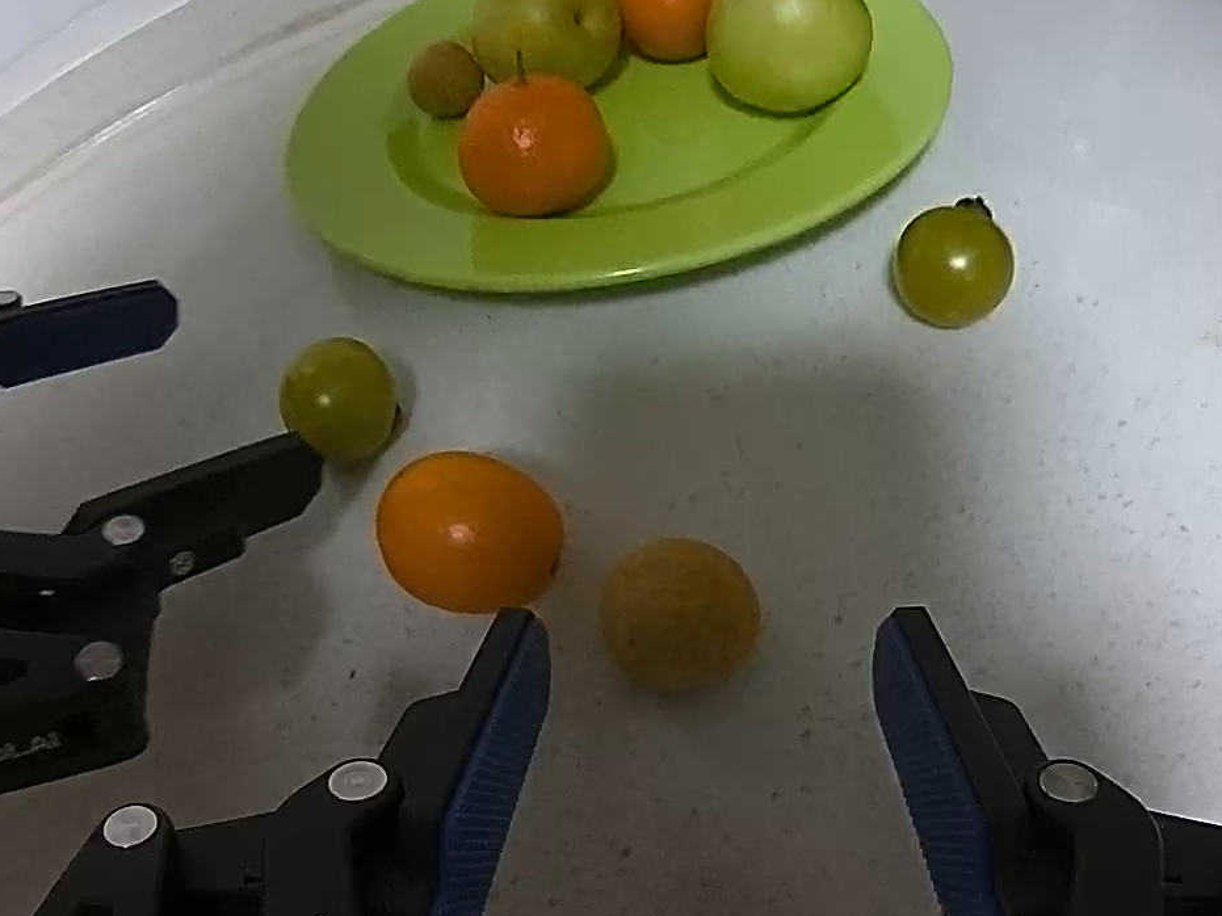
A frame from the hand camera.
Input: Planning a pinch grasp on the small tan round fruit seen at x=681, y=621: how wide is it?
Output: From the image, the width of the small tan round fruit seen at x=681, y=621 is estimated at 2.8 cm.
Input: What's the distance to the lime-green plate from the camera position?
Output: Seen from the camera, the lime-green plate lies at a depth of 22.1 cm.
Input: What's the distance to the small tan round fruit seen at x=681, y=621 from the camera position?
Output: The z-distance from the camera to the small tan round fruit seen at x=681, y=621 is 13.2 cm.
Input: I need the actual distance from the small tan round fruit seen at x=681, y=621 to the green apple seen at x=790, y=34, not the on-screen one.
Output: The direct distance between the small tan round fruit seen at x=681, y=621 and the green apple seen at x=790, y=34 works out to 16.4 cm.
